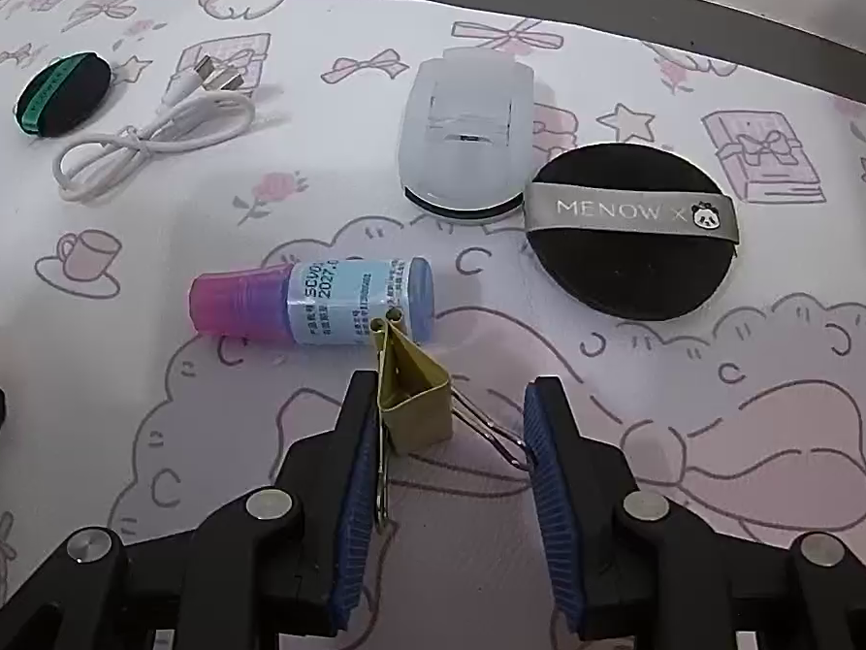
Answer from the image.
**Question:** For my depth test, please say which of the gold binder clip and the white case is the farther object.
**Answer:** white case

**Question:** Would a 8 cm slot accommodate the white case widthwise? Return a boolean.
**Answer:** True

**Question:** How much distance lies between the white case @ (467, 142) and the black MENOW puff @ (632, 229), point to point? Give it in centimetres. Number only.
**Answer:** 5.1

